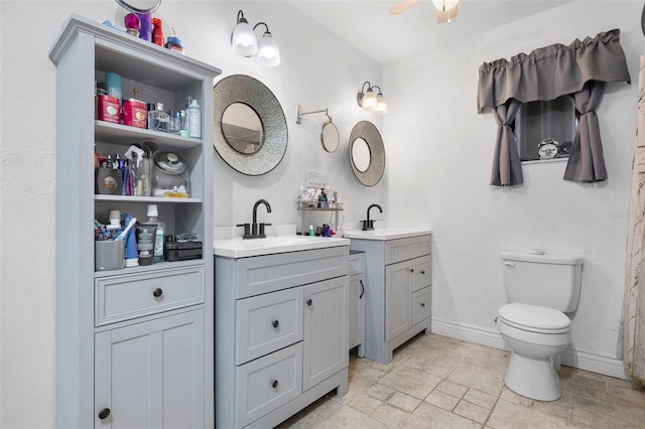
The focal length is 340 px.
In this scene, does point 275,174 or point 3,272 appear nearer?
point 3,272

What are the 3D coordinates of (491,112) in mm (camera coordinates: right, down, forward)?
(1347, -816, 2691)

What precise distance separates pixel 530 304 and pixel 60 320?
2.63m

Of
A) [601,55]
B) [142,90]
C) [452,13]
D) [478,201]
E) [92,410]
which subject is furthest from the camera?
[478,201]

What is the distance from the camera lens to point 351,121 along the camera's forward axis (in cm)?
293

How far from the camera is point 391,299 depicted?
2.41 metres

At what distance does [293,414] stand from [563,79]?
2703 mm

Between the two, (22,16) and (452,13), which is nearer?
(22,16)

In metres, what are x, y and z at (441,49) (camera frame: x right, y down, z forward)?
(1.05, -1.44, 2.95)

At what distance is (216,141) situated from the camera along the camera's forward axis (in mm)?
1861

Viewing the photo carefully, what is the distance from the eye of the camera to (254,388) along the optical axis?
4.89ft

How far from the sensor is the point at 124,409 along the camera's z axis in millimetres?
1212

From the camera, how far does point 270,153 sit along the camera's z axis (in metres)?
2.17

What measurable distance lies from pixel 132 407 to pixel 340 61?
8.73 ft

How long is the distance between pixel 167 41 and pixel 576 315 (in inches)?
117

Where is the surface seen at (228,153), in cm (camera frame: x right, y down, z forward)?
(-54, -35, 194)

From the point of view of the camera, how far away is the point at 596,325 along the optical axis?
2.29 metres

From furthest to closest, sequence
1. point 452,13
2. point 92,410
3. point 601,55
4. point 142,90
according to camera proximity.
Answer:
point 601,55 → point 452,13 → point 142,90 → point 92,410

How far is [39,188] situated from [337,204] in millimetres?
1676

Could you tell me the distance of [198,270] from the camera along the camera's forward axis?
1.43m

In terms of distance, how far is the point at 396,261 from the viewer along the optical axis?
2.47 metres

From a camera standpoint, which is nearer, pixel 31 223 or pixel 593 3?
pixel 31 223

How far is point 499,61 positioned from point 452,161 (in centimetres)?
82
